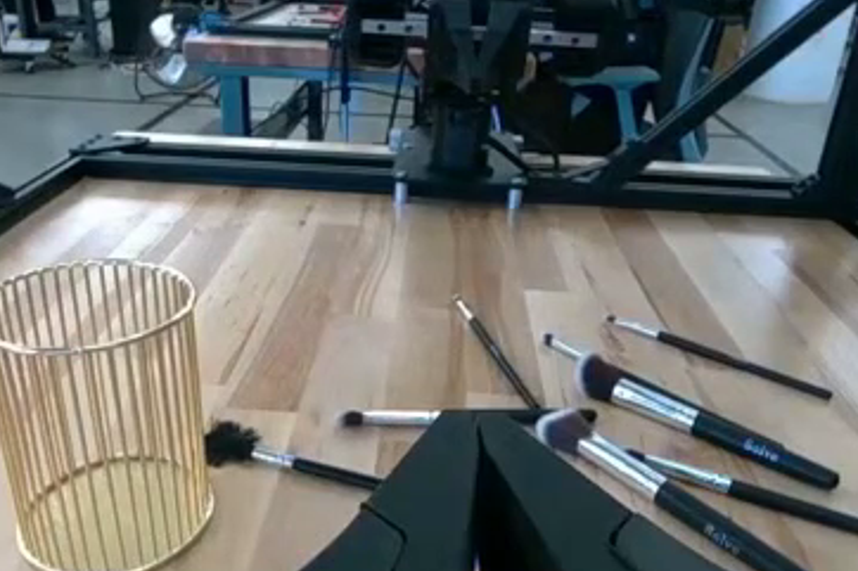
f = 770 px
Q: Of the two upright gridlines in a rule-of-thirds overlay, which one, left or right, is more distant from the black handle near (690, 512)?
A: Left.
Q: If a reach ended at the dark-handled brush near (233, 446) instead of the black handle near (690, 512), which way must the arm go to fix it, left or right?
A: Right.
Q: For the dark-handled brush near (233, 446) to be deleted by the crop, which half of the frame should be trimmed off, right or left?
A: Left.
